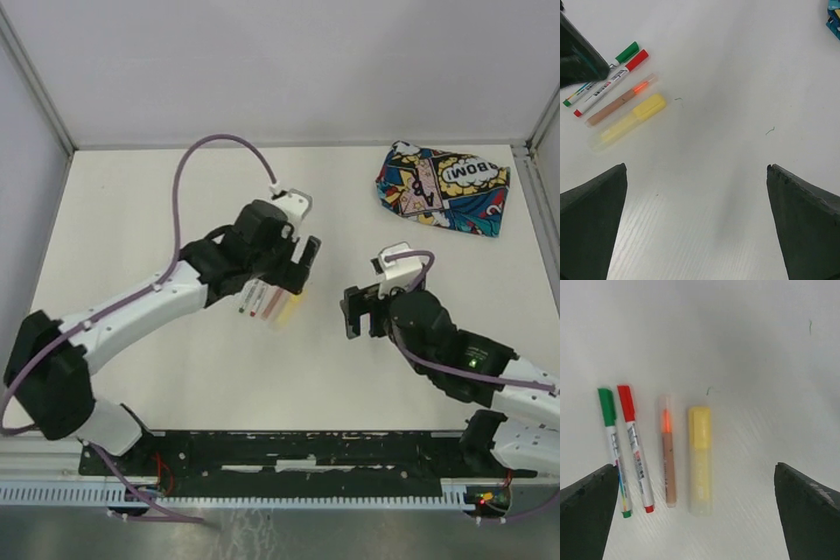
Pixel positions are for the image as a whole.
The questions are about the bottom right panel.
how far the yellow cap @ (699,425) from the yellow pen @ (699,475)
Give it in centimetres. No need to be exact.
5 centimetres
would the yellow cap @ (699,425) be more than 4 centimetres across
No
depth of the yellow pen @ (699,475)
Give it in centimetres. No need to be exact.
30 centimetres
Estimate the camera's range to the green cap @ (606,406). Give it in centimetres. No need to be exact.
29 centimetres
